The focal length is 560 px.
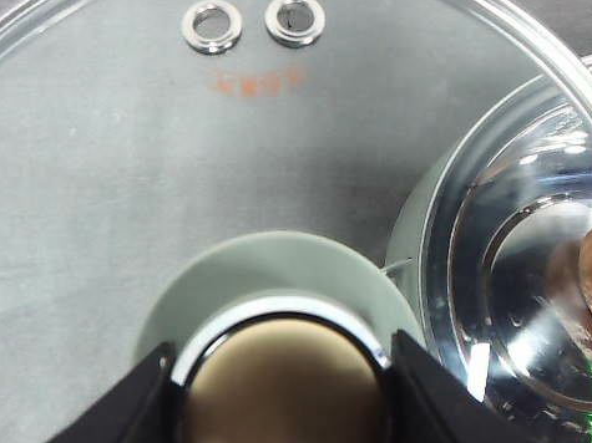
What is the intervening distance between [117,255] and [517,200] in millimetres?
287

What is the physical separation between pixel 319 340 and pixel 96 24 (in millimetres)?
445

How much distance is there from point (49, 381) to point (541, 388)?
0.336 meters

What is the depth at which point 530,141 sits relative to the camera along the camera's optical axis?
0.314 metres

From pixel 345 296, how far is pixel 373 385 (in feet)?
0.065

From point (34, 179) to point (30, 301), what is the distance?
0.314 ft

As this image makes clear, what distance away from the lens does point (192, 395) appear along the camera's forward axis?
0.344 feet

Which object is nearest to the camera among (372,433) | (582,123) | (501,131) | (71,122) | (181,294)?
(372,433)

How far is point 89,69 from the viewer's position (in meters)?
0.464

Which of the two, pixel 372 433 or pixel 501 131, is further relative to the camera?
pixel 501 131

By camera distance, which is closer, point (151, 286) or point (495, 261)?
point (495, 261)

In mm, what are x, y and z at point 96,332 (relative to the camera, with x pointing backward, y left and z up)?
(-419, 147, -82)

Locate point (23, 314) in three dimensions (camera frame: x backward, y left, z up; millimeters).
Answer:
(-424, 204, -69)

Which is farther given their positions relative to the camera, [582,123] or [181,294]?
[582,123]

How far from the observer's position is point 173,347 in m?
0.120

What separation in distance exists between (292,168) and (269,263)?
316 mm

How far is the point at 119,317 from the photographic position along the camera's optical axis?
420 mm

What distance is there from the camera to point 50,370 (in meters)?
0.415

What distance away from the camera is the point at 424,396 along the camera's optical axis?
0.098 m

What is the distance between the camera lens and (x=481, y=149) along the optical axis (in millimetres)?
287

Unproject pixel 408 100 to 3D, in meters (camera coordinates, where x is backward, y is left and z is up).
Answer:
(-0.438, -0.087, 0.094)

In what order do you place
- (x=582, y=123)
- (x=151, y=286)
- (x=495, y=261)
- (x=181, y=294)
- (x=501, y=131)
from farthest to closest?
(x=151, y=286) > (x=495, y=261) > (x=501, y=131) > (x=582, y=123) > (x=181, y=294)

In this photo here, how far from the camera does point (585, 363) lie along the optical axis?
35.8 cm
